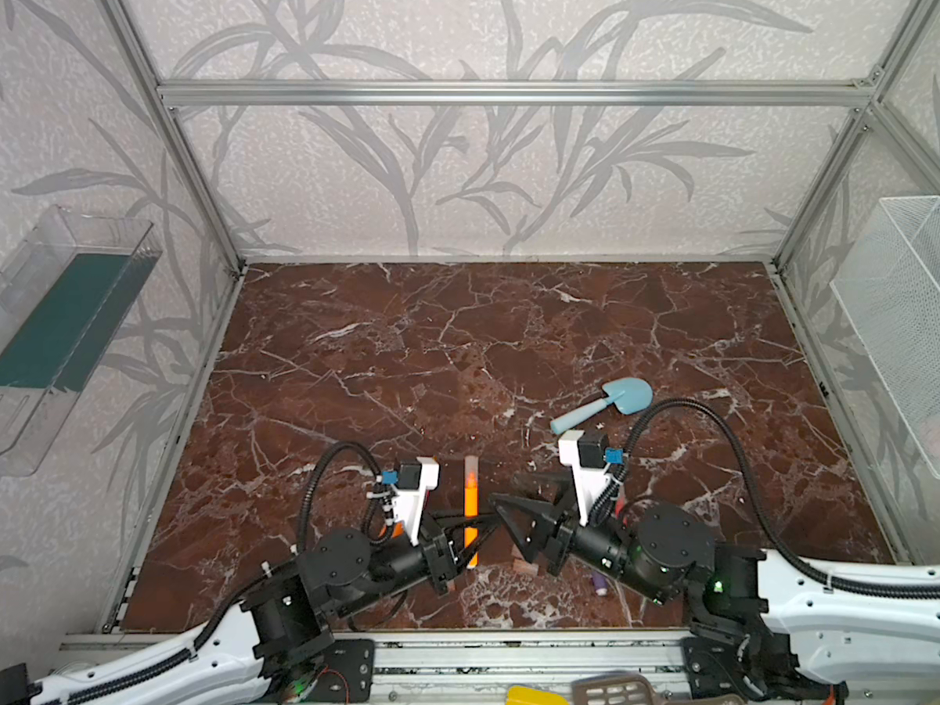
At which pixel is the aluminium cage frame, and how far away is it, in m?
(354, 645), 0.767 m
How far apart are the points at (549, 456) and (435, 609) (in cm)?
29.1
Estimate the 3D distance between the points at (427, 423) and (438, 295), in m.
0.297
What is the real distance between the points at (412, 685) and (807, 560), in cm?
51.2
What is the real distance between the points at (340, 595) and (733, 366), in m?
0.799
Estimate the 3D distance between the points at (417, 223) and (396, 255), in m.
0.101
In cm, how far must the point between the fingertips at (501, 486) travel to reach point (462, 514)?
7.3
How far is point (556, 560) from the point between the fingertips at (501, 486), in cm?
10.9
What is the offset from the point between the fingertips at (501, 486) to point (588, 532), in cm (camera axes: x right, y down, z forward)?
8.8, 2.8, -6.6
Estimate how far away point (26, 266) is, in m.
0.716
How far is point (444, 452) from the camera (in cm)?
95.8
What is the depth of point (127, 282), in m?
0.718
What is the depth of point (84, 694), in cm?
48.9
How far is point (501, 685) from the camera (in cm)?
74.3
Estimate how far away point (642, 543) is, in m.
0.520
